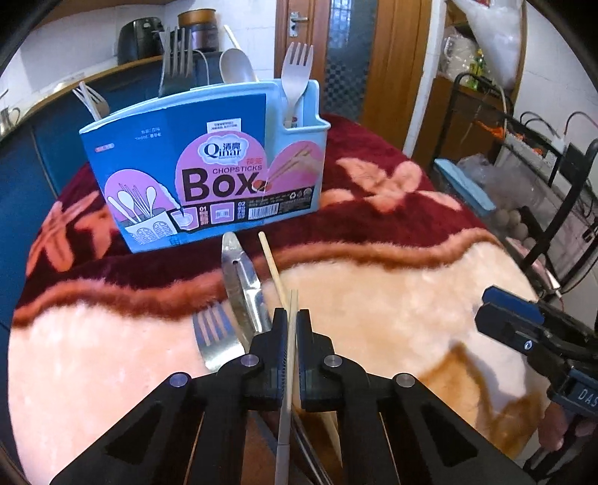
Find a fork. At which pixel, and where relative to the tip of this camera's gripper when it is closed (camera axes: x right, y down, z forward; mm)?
(215, 335), offset (-46, 12, -7)

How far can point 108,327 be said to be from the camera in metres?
0.119

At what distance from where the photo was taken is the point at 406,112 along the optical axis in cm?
109.2

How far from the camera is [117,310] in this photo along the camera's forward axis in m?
0.128

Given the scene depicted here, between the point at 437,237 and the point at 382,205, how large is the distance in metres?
0.065

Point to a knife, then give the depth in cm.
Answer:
[239, 283], 14.6 cm

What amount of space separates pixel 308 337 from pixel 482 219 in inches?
19.22

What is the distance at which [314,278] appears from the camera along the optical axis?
0.158 meters

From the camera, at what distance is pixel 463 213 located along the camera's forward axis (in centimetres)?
22.8

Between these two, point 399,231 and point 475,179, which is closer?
point 399,231

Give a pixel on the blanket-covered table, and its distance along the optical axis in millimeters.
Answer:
[373,298], 150 millimeters

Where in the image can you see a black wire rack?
[575, 194]

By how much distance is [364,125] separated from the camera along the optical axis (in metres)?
1.241

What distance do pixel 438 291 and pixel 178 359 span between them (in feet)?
0.622

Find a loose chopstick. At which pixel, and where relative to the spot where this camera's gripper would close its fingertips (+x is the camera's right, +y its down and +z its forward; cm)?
[270, 261], offset (-1.6, -3.1, 2.8)

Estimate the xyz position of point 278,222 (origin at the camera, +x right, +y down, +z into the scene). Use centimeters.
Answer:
(-1.3, -2.8, 19.5)

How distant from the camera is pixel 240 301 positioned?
139mm

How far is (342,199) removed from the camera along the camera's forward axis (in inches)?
9.85

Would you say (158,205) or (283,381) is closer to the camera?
(283,381)

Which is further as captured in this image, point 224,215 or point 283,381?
point 224,215

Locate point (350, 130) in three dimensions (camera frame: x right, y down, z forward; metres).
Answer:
(0.106, -0.233, 0.375)

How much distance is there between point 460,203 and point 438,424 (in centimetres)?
29.3

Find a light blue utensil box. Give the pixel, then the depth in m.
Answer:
(209, 168), 0.133 m
